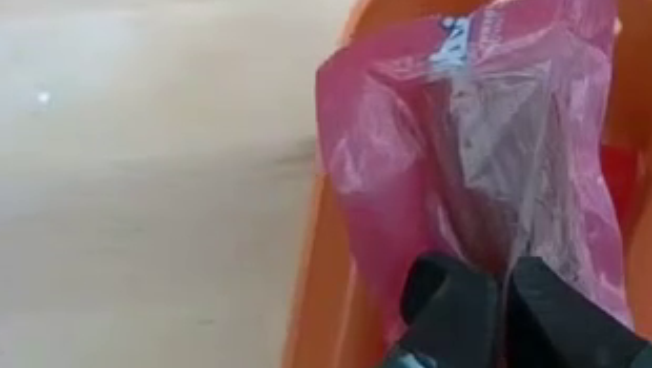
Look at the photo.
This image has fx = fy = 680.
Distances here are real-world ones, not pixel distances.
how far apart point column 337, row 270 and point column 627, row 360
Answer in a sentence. As the crow flies, point column 337, row 270 to point column 627, row 360 is 4.0 in.
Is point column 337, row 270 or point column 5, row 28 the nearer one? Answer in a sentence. In the comparison between point column 337, row 270 and point column 5, row 28, the closer to the camera is point column 337, row 270.
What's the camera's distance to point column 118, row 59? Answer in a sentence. Point column 118, row 59 appears at a camera distance of 8.2 in.
